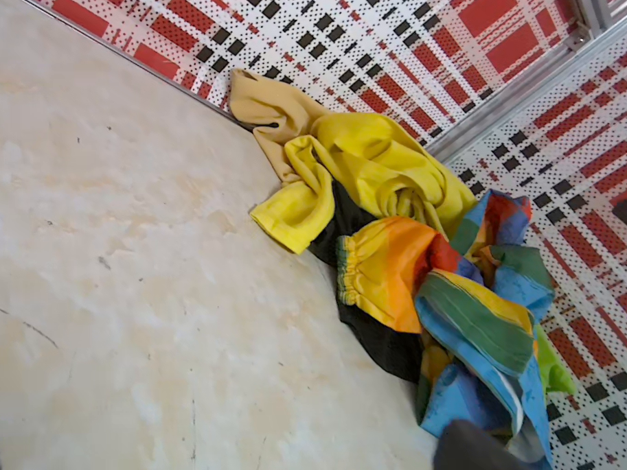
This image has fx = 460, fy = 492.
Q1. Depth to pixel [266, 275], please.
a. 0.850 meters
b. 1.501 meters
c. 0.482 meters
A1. c

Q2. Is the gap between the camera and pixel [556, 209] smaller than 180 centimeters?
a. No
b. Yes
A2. b

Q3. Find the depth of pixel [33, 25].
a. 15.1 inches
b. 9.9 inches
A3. a

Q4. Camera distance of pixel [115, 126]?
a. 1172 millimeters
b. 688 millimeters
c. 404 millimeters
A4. c

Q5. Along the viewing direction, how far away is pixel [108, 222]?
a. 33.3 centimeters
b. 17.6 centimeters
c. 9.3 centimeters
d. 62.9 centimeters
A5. a

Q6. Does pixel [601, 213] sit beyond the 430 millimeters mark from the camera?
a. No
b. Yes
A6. b

